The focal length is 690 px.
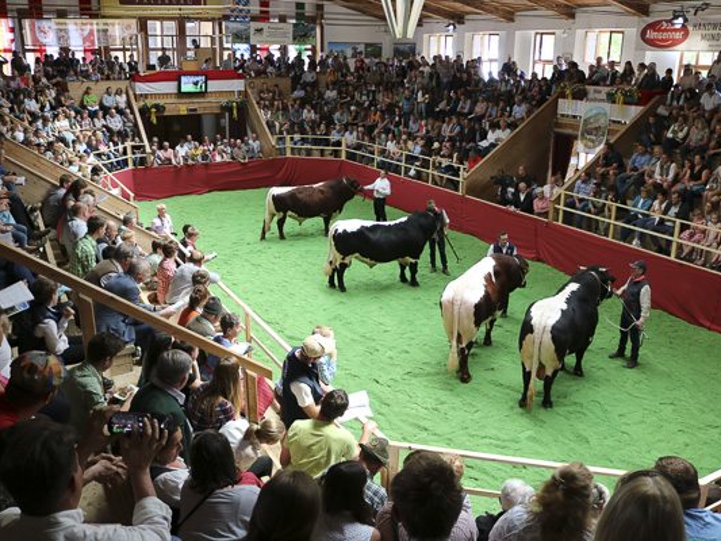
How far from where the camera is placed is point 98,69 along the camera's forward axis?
2338 centimetres

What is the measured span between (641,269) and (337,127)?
1542 centimetres

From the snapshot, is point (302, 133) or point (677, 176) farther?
point (302, 133)

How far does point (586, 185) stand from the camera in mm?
14792

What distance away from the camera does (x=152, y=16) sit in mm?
25460

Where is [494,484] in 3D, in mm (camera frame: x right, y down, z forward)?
(1402, 2244, 7193)

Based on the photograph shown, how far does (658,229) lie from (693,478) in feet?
32.2

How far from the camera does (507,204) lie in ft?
53.7

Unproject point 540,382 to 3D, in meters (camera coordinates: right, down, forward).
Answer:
(2.46, 1.53, 9.40)

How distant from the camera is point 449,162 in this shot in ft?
57.6

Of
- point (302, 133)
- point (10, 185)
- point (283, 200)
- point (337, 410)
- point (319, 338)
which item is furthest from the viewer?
point (302, 133)

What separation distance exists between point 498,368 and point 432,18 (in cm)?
2262

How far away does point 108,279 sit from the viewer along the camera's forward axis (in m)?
7.15

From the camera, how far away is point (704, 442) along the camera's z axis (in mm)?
7904

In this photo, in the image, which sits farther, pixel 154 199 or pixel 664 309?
pixel 154 199

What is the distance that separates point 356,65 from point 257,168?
305 inches

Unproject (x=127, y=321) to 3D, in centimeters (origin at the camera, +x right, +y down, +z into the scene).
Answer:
(-228, 50, 682)

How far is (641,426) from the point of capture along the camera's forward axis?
8284mm

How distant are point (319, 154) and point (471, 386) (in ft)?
49.9

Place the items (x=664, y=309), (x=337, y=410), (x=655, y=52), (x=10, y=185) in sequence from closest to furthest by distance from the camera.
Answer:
(x=337, y=410) → (x=10, y=185) → (x=664, y=309) → (x=655, y=52)

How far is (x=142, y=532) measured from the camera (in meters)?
2.68

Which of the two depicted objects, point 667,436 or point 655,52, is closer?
point 667,436

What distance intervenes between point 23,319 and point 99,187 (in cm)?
789
